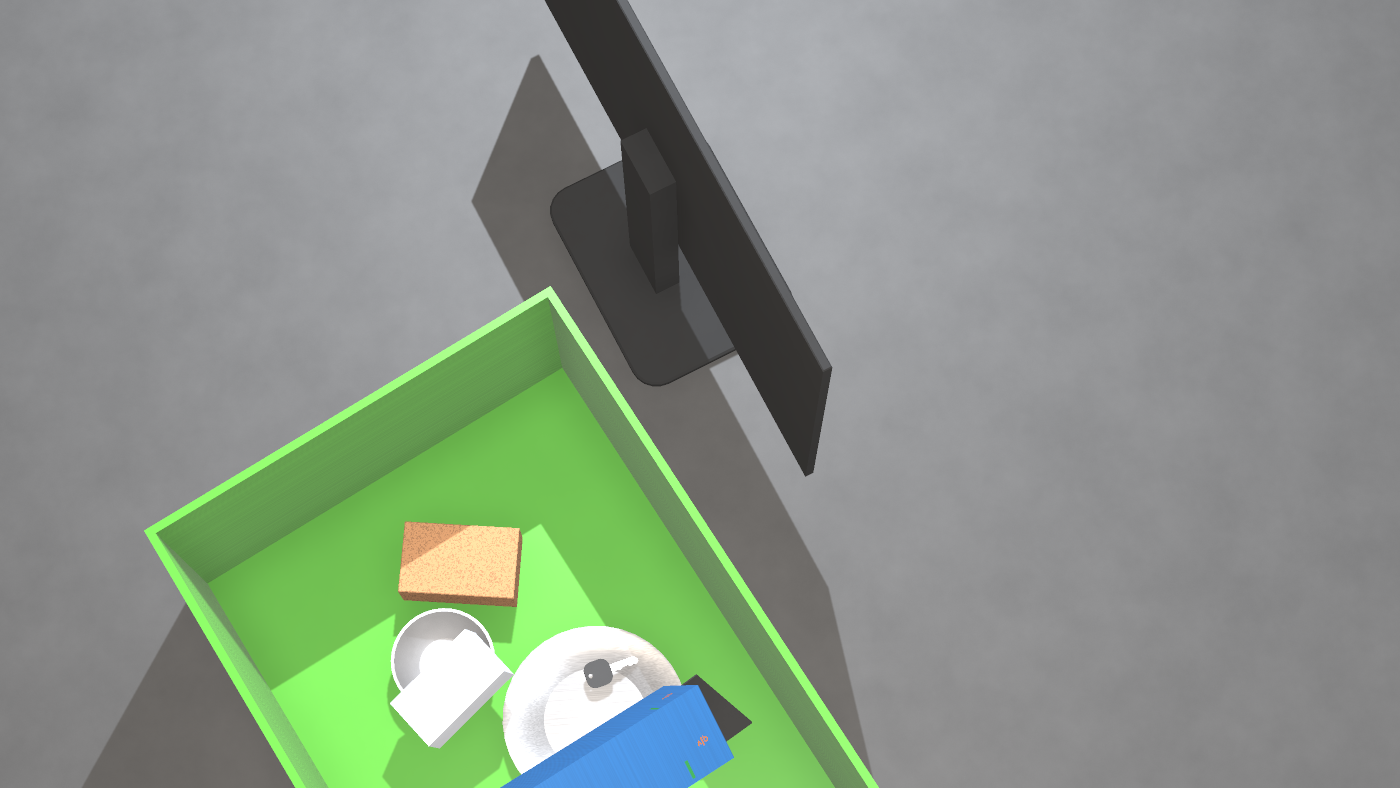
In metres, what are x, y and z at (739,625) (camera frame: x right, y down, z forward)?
(0.035, 0.206, 2.132)

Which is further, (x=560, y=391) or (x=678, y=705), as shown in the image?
(x=560, y=391)

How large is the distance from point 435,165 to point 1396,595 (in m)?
0.996

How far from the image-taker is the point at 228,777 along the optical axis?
2.169 metres

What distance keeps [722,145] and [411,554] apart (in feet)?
1.659

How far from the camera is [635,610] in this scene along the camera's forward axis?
2.206m

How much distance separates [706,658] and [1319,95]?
0.819 metres

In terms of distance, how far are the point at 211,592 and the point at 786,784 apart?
55.4 cm

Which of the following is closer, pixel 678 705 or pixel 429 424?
pixel 678 705

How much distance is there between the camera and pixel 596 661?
2174 millimetres

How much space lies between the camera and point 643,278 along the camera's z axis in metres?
2.286

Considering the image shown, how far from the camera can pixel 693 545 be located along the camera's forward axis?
2.109 m

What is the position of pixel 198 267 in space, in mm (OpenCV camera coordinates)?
(-482, -122, 2301)

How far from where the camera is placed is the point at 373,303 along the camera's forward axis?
2.290 meters

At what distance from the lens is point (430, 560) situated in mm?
2176

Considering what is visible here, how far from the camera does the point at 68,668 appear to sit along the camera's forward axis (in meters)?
2.196
